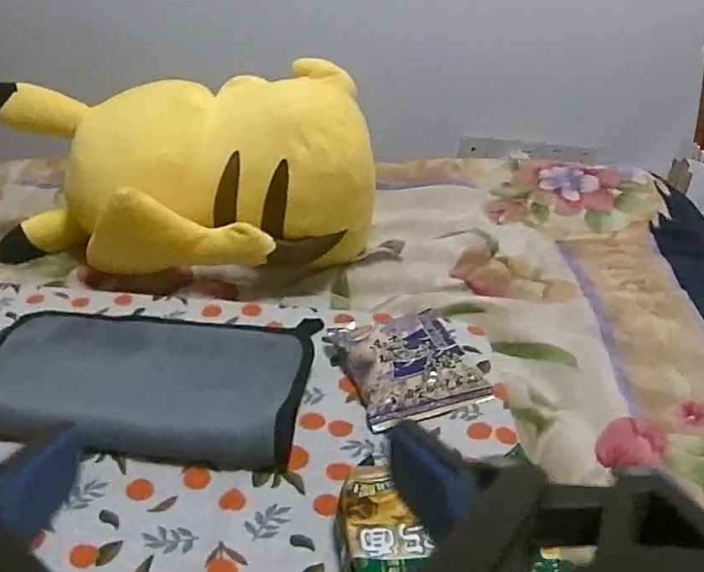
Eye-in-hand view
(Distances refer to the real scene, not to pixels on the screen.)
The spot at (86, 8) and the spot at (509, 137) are 1.31 meters apart.
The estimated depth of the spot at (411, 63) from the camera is 1.68 meters.
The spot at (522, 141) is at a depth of 1.78 meters.
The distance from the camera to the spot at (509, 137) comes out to 1.78 meters.
